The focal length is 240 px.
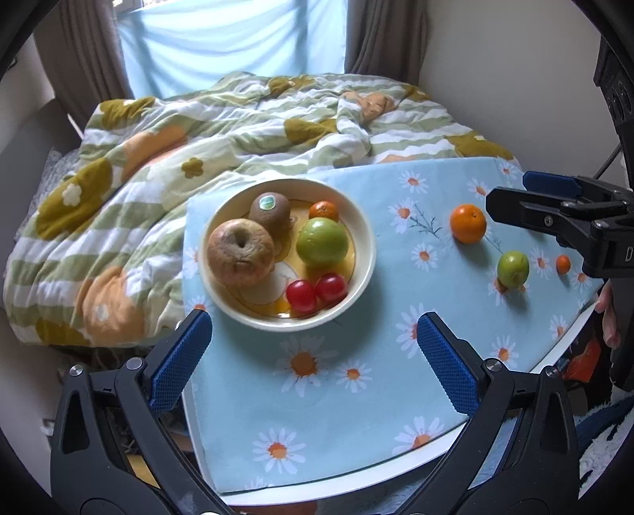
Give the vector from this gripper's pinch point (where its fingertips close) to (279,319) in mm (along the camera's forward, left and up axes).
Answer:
(110, 37, -44)

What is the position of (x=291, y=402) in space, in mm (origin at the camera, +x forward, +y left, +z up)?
(202, 23, -158)

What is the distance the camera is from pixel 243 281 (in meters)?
0.22

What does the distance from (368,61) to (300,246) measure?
141.8 centimetres

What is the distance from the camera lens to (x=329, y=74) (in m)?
1.08

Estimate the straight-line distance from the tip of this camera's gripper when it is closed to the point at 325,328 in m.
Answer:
0.13

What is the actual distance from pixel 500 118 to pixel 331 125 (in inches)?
30.18

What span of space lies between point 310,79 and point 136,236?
0.97 meters

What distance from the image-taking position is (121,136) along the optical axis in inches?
24.77

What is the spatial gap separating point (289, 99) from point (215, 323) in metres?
0.95

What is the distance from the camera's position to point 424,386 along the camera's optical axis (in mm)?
209

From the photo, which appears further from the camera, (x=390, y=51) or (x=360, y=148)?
(x=390, y=51)

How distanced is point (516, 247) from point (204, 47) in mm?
1575

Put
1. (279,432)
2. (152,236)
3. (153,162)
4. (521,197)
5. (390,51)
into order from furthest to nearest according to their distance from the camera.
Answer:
(390,51) > (153,162) > (152,236) > (279,432) > (521,197)

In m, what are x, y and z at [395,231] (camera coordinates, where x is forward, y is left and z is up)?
(0.318, -0.108, 0.014)

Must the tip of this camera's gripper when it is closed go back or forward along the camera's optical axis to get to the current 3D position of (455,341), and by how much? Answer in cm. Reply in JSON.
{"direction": "back", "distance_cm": 5.0}

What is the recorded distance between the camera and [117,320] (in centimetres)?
41.0

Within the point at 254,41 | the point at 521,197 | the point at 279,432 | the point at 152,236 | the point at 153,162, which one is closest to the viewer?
the point at 521,197

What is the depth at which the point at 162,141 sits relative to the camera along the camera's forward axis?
63.1 centimetres

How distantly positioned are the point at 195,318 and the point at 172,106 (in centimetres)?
86.1

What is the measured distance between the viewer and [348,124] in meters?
0.69

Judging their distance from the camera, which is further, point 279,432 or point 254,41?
point 254,41

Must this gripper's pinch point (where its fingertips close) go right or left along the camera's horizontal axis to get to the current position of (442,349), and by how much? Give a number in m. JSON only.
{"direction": "right", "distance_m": 0.051}

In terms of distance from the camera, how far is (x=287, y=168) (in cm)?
62.6

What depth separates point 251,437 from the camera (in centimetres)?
17.8

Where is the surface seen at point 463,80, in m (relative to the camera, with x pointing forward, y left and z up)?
(0.835, -0.728, 0.796)

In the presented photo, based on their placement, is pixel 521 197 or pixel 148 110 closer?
pixel 521 197
